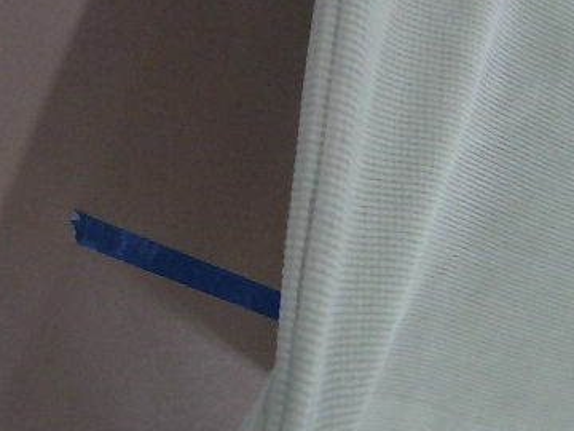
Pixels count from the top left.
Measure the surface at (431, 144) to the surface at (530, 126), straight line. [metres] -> About 0.046 metres apart.
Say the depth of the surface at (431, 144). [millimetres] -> Roughly 230 millimetres from the viewpoint.
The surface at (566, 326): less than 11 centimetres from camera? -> No.
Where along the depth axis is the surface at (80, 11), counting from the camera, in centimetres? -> Roughly 21.7 centimetres from the viewpoint.
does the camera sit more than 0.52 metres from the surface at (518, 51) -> No.
